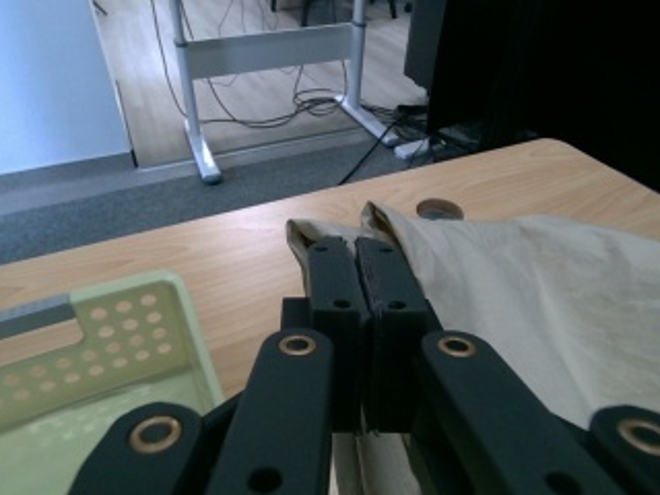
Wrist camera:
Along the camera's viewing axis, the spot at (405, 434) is 9 cm out.
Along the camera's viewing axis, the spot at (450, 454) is 7 cm out.
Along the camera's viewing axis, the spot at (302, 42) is 184 cm out.
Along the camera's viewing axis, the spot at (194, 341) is 24 cm out.
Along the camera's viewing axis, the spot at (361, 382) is 8 cm out.
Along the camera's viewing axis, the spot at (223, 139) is 195 cm out.
